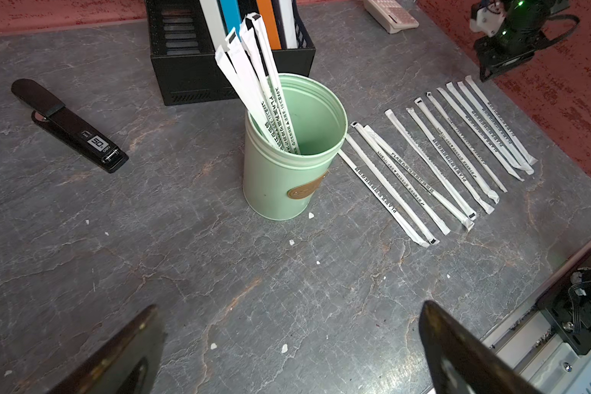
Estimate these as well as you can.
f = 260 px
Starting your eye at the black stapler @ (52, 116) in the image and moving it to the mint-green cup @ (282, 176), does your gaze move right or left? right
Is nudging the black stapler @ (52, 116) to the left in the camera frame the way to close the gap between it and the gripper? no
